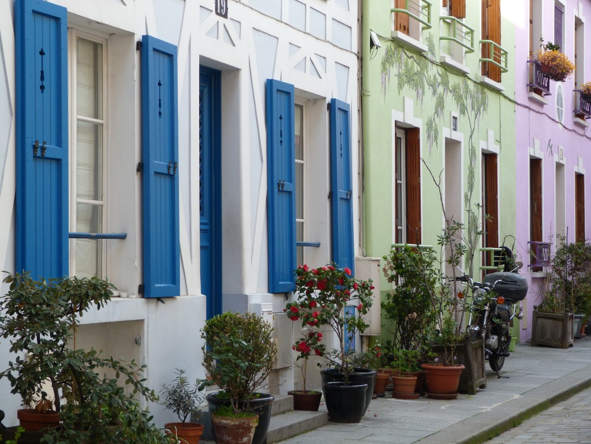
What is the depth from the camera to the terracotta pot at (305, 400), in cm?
827.3
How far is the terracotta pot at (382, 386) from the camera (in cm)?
978.1
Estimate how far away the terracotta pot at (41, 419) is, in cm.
519.9
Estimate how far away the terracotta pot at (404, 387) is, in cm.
970.3
